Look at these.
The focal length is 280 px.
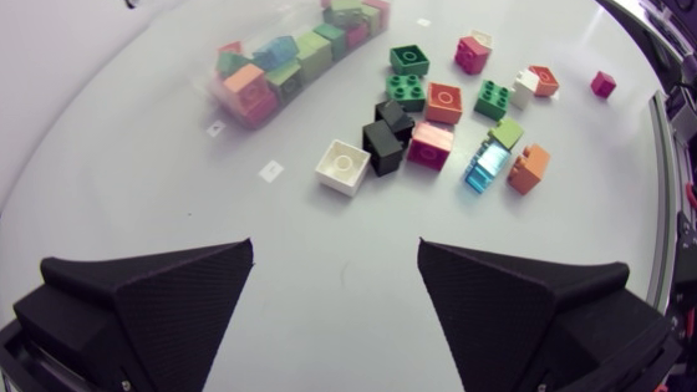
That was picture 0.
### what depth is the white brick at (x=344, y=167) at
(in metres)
0.230

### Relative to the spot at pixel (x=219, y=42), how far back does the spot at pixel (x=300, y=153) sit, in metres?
0.092

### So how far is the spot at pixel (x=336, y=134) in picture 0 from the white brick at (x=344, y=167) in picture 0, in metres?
0.036

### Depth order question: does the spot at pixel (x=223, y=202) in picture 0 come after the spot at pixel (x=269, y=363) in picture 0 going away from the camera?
Yes.

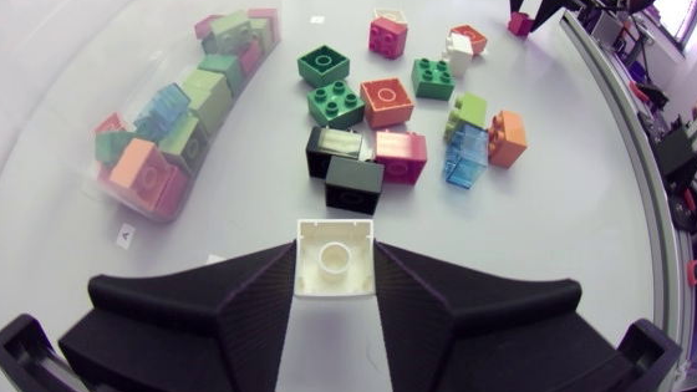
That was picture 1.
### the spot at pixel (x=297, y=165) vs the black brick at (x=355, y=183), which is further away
spot at pixel (x=297, y=165)

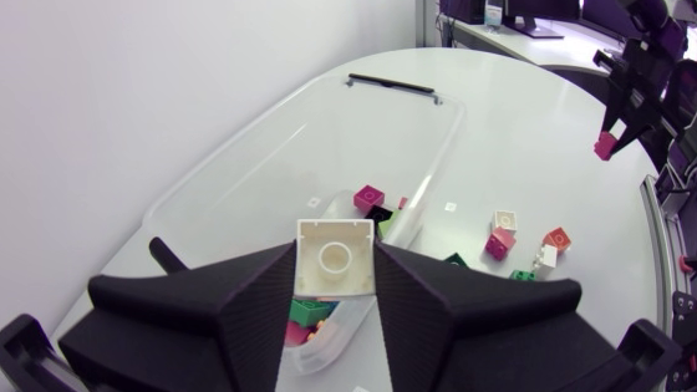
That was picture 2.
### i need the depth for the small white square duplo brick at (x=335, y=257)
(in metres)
0.115

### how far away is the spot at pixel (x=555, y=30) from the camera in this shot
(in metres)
1.081

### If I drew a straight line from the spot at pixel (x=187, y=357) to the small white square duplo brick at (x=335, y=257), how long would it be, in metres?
0.083

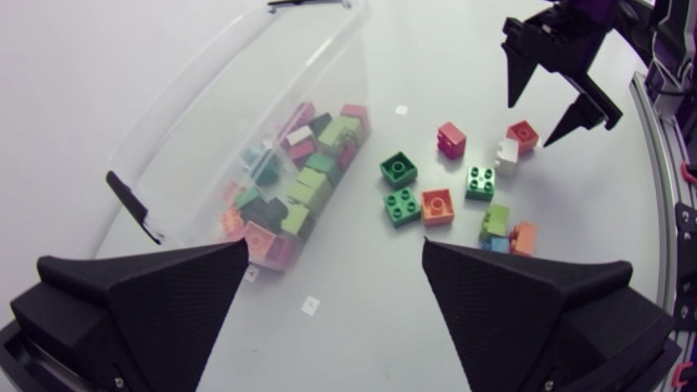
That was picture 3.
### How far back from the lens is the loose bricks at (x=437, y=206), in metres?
0.290

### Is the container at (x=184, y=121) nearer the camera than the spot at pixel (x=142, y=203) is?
No.

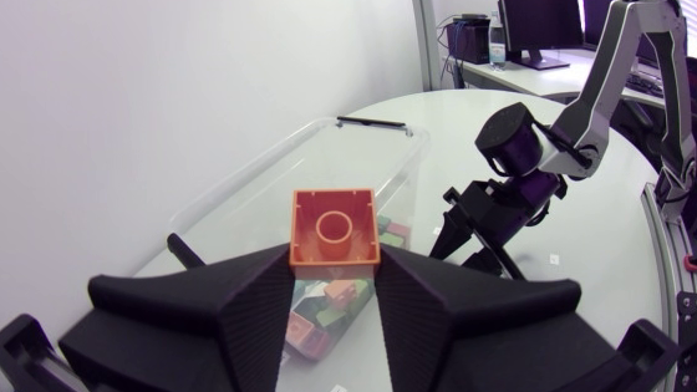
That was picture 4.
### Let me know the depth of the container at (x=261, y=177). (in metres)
0.352

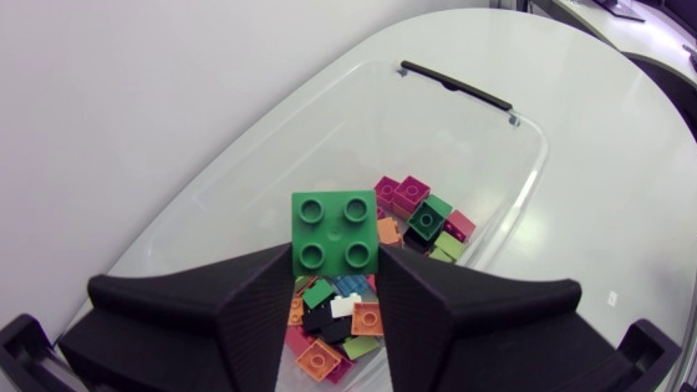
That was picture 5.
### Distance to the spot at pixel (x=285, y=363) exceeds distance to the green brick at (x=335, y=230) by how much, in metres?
0.179

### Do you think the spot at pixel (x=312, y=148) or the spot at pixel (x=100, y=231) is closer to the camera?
spot at pixel (x=312, y=148)

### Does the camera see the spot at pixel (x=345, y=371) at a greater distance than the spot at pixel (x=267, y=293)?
Yes.

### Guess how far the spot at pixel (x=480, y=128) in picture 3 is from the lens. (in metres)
0.338

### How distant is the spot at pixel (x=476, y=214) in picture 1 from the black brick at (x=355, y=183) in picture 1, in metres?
0.092

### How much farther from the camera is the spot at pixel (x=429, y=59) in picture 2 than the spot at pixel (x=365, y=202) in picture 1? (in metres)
0.607

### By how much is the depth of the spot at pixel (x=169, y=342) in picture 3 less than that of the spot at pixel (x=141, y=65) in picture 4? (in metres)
0.328

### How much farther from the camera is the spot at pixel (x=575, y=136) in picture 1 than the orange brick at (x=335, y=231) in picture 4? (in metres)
0.119

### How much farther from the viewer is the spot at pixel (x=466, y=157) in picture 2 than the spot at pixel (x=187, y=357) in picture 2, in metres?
0.430

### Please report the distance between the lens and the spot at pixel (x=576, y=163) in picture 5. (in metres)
0.330

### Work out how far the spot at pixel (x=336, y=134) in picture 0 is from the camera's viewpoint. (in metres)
0.248

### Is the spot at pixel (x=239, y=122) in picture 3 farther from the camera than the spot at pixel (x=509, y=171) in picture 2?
No.

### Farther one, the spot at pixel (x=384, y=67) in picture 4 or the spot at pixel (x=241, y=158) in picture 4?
spot at pixel (x=384, y=67) in picture 4

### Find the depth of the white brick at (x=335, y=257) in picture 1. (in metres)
0.116

